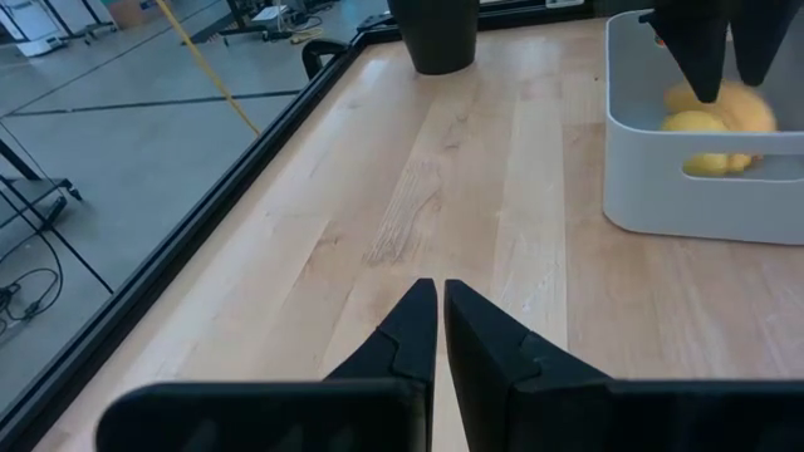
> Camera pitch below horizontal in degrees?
41°
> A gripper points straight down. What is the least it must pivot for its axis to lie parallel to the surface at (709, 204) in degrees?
2°
